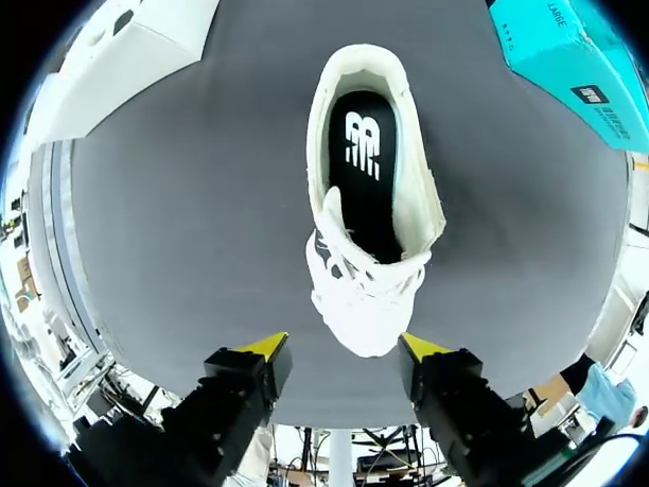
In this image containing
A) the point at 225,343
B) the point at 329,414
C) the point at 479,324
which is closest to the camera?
the point at 479,324

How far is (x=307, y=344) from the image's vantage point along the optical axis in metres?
0.286

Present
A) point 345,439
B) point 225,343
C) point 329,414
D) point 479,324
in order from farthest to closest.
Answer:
1. point 345,439
2. point 329,414
3. point 225,343
4. point 479,324

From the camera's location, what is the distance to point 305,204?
0.229 m

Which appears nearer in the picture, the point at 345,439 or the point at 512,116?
the point at 512,116

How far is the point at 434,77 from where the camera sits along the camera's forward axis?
17.2 cm

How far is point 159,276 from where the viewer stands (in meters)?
0.280

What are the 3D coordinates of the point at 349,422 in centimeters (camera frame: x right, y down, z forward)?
(4.2, 37.0, 35.0)

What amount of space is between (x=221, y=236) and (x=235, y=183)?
0.218ft

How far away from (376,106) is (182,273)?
0.312m

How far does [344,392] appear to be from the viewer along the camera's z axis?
314 millimetres

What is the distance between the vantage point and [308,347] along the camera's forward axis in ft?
0.943

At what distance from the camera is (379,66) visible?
3.73 inches

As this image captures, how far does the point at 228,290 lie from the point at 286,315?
0.277ft

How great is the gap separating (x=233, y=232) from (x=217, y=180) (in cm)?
6.4

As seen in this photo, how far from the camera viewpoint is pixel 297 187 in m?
0.225

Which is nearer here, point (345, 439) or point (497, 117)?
point (497, 117)

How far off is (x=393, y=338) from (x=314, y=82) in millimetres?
279

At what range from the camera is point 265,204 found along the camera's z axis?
9.18 inches

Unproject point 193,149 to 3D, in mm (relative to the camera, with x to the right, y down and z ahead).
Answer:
(-160, -114, 219)

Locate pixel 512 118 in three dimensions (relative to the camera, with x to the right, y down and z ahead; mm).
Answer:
(228, -163, 169)

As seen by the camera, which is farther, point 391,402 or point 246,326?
point 391,402

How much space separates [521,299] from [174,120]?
0.563m
